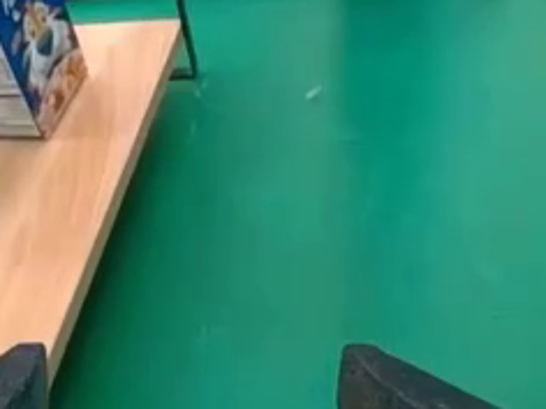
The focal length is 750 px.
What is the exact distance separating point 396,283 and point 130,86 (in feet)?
0.66

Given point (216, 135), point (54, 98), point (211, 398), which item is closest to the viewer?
point (211, 398)

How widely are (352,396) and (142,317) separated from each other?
30.3 centimetres

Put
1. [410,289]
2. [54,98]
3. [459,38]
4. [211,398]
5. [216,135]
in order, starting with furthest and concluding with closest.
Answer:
[459,38]
[216,135]
[54,98]
[410,289]
[211,398]

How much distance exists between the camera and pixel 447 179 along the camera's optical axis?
0.45 meters

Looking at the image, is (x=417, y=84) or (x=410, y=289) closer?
(x=410, y=289)

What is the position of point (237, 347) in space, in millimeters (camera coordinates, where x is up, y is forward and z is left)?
(-72, 376, 19)

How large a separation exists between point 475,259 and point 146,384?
178 millimetres

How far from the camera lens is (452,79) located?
1.663 feet

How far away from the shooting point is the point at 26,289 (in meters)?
0.36

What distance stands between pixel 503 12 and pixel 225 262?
0.908ft

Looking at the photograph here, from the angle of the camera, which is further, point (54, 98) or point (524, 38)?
point (524, 38)

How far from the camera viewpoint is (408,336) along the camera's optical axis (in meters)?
0.37

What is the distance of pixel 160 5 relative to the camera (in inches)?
24.11

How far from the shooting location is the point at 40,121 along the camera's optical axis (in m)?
0.43

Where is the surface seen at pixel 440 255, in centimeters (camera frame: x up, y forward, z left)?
(-2.7, 40.8, -8.4)

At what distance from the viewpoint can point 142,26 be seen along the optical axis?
516mm

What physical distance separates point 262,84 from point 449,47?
124 millimetres

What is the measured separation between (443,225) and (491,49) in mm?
159

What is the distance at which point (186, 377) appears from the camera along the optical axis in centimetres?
36.6

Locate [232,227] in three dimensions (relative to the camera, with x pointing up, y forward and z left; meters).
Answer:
(-0.013, 0.434, 0.025)

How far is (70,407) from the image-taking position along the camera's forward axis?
14.08 inches
